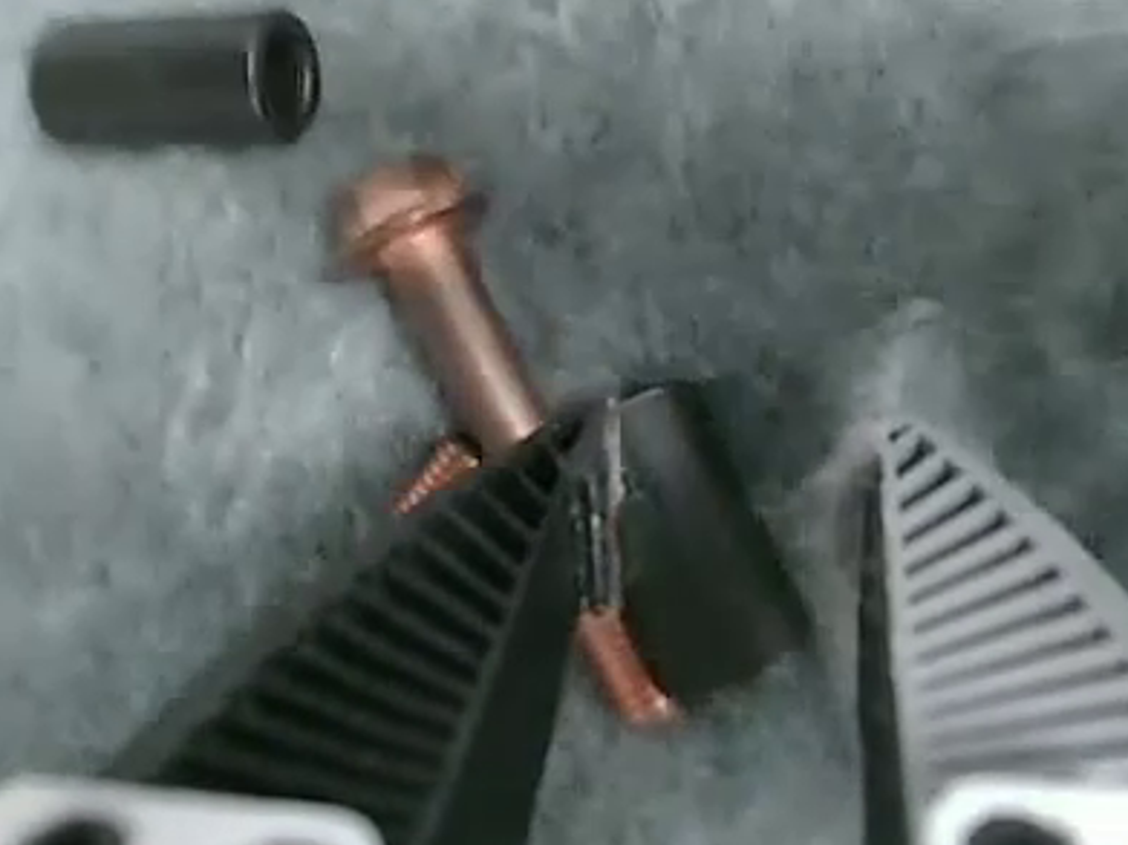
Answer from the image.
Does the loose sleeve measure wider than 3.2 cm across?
no
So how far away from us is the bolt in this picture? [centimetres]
The depth is 16.1 cm.
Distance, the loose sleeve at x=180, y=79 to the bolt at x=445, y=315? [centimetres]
Close to 4.6 cm.
